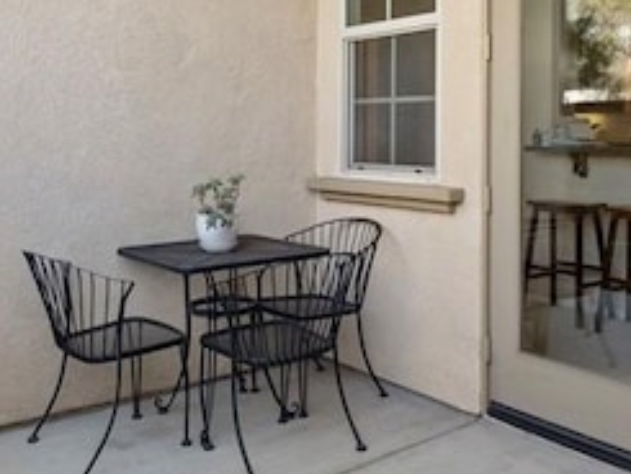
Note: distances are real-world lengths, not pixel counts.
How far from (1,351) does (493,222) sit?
7.61 ft

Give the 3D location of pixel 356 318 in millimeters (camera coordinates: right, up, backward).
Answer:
(233, -427, -4194)

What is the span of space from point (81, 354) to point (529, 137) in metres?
2.15

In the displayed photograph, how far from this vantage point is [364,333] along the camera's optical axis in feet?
13.7

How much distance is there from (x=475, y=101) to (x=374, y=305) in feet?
4.16

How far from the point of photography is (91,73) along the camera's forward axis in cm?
358

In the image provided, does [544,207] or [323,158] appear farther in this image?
[323,158]

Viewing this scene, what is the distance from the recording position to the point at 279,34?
13.7 feet

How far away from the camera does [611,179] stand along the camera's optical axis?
3.06 m

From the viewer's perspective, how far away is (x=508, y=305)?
3459 mm

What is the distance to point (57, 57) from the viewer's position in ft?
11.4

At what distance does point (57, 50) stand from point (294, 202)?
1.58 metres

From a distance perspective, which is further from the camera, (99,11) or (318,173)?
(318,173)

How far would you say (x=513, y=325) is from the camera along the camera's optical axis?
345 cm

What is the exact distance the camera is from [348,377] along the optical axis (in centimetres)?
422

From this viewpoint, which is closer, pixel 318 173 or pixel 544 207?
pixel 544 207

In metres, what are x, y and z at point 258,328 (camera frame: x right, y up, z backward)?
(-0.26, -0.40, -3.51)

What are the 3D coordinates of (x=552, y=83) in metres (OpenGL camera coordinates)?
(1.04, 0.68, -3.20)

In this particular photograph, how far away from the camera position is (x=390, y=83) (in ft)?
13.2

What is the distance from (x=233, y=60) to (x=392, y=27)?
0.89m

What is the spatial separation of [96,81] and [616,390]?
271cm
